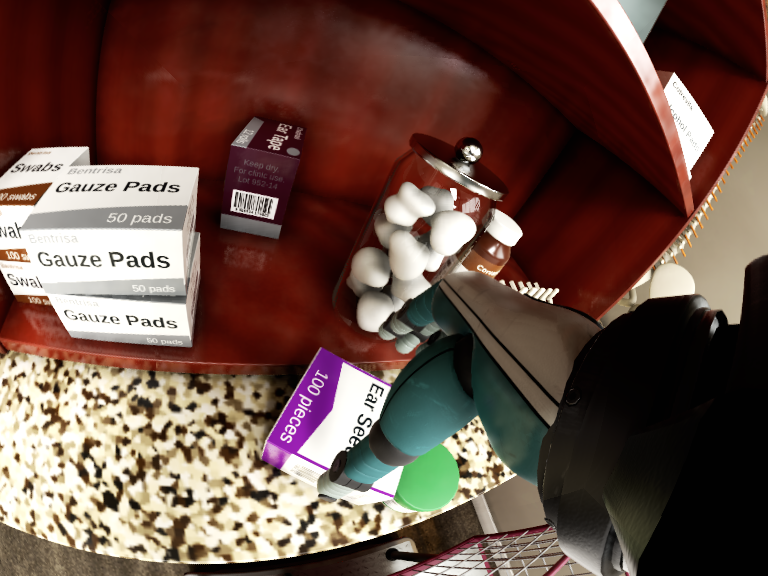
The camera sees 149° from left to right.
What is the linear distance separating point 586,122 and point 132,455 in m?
0.726

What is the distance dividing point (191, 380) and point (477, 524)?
142.6 cm

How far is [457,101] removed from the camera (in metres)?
0.408

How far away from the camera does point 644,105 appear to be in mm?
142

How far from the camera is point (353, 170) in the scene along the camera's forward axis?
1.522 ft

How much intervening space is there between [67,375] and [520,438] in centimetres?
34.0

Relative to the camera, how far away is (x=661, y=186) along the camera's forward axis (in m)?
0.310

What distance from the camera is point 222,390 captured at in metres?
0.232

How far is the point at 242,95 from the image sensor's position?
1.029 ft

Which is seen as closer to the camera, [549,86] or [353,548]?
[549,86]

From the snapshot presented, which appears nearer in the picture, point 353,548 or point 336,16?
point 336,16

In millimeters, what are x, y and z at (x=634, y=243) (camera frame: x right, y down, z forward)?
(457, -81, 401)

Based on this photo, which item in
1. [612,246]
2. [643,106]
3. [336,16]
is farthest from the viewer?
[612,246]

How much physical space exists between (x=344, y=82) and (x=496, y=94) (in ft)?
0.853

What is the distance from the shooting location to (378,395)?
0.222 meters

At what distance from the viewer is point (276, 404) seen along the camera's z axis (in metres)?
0.248

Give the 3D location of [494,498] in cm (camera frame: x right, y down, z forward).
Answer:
(48.5, 92.5, 101.0)

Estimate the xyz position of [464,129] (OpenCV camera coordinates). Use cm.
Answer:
(14.0, -27.6, 45.3)

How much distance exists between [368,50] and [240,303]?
36.6 cm

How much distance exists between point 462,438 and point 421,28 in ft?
1.769

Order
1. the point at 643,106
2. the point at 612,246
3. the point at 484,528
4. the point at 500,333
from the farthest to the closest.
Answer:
1. the point at 484,528
2. the point at 612,246
3. the point at 643,106
4. the point at 500,333

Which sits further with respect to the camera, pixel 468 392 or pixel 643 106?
pixel 643 106

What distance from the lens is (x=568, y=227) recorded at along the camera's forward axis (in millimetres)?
531
